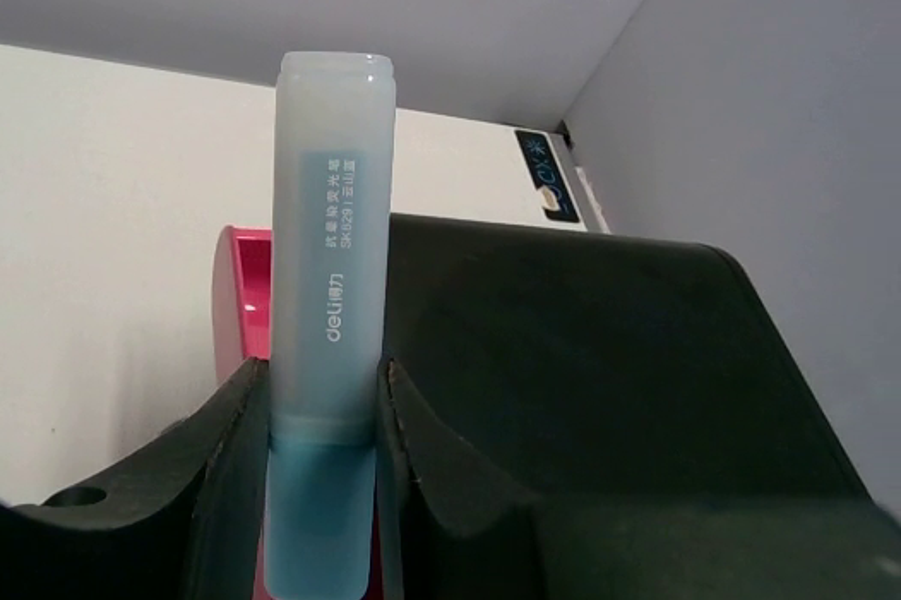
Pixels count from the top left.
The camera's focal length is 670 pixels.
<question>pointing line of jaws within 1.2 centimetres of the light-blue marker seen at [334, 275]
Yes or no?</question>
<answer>No</answer>
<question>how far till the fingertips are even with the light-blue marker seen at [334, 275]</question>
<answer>5 millimetres in the pointing direction.</answer>
